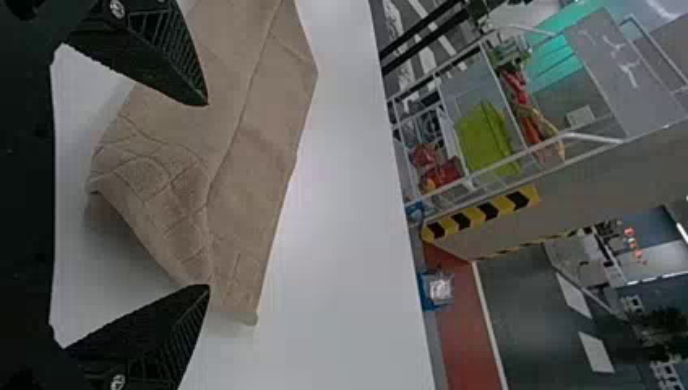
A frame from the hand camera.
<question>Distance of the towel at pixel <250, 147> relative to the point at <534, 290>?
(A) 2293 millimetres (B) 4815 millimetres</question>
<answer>(B)</answer>
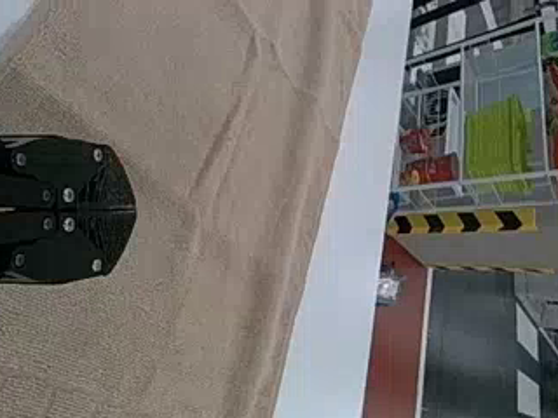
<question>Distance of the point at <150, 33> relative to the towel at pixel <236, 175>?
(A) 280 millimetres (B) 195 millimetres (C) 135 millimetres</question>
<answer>(C)</answer>
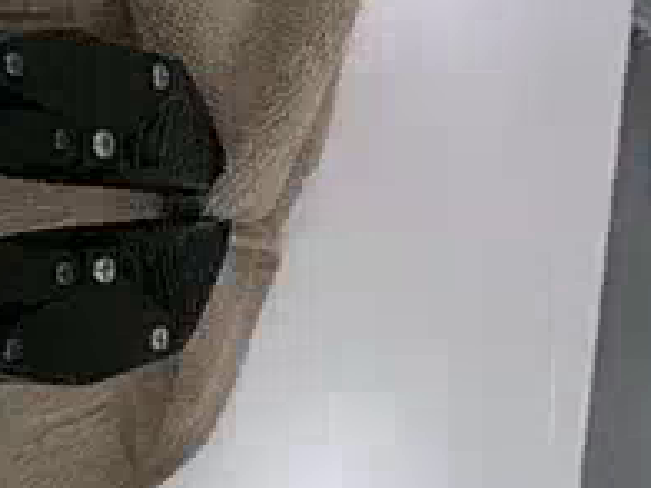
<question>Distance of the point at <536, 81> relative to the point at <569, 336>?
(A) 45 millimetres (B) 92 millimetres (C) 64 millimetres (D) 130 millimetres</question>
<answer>(D)</answer>
